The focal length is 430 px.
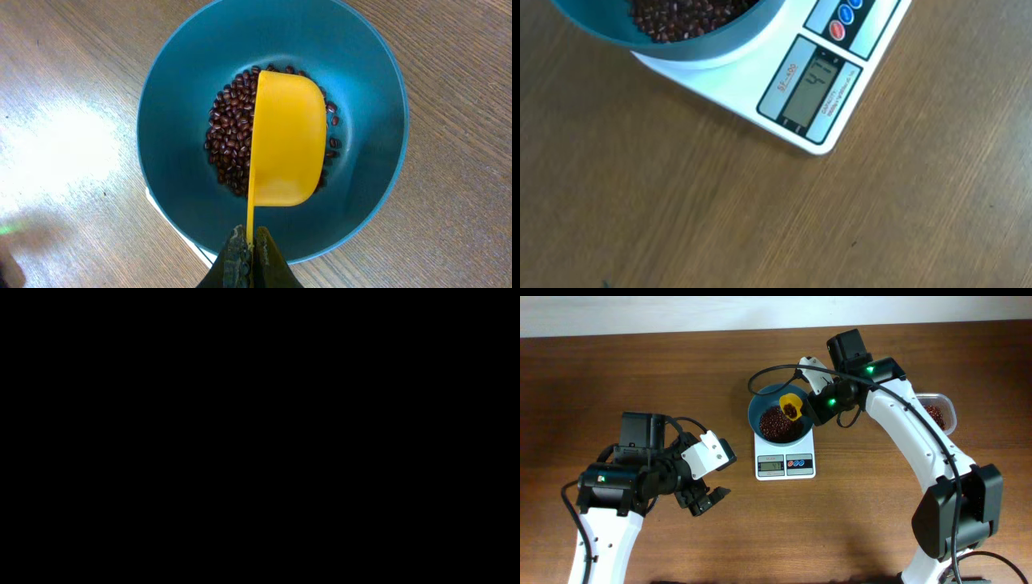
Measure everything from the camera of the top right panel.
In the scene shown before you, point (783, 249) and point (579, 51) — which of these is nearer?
point (783, 249)

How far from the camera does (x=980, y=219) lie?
29.5cm

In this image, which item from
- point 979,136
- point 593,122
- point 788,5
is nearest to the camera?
point 979,136

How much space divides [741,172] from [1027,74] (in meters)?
0.23

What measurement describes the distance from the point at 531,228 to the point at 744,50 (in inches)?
8.53

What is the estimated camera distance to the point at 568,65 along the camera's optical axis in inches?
14.72

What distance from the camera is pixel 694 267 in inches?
12.61

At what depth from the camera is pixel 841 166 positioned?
31.9 centimetres

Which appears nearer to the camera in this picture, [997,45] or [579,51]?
[997,45]

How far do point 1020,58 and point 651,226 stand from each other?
31.4 centimetres

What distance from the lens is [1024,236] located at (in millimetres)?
288

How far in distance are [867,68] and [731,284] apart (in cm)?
19.0

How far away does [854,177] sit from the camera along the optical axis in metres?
0.32

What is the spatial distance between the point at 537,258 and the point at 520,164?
0.253 ft

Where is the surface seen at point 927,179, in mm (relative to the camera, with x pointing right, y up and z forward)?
(113, -27, 308)

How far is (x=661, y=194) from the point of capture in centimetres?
33.7

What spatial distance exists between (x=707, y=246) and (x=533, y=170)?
0.16 m

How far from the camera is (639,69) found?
14.29 inches

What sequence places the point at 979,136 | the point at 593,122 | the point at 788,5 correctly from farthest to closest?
the point at 593,122 > the point at 788,5 > the point at 979,136

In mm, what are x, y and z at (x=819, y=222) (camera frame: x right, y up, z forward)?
(33, -59, 313)

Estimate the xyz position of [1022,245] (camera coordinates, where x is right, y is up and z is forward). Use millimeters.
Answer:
(179, -73, 287)

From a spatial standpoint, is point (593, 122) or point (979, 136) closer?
point (979, 136)

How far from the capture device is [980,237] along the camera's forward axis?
29.3 cm
